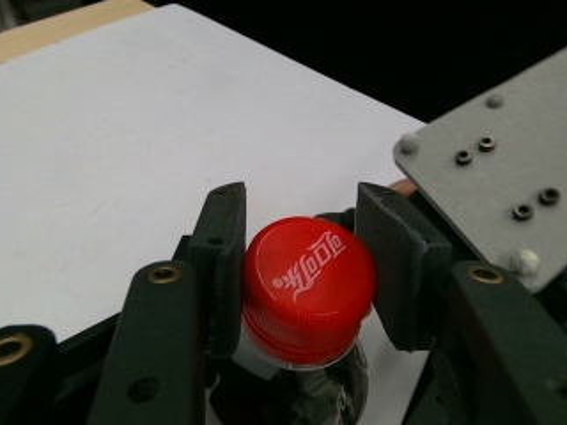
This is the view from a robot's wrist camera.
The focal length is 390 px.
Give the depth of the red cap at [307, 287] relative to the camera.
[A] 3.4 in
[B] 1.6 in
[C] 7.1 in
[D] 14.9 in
[A]

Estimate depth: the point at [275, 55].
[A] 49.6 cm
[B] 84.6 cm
[A]

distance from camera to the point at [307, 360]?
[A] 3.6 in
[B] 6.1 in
[A]

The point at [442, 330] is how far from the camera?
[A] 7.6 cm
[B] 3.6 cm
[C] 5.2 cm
[A]

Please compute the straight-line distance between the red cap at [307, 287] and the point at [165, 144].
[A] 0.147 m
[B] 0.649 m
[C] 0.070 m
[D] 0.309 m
[D]

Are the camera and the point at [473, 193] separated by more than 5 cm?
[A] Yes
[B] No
[A]

